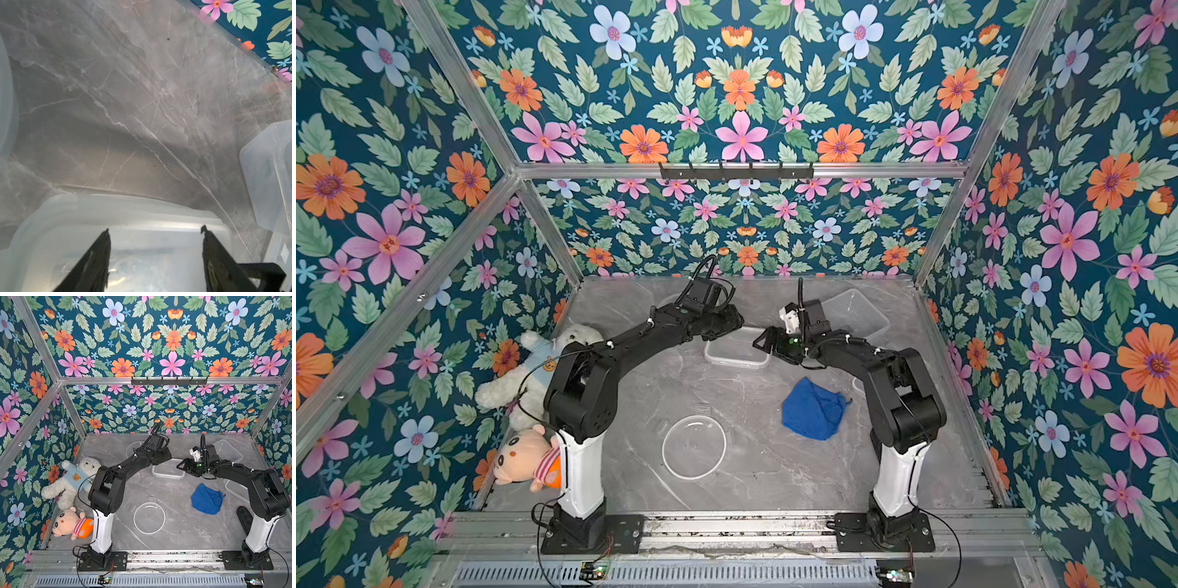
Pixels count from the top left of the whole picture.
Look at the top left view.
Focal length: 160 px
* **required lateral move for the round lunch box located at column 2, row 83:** Left
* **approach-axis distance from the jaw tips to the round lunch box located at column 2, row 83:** 0.07 meters
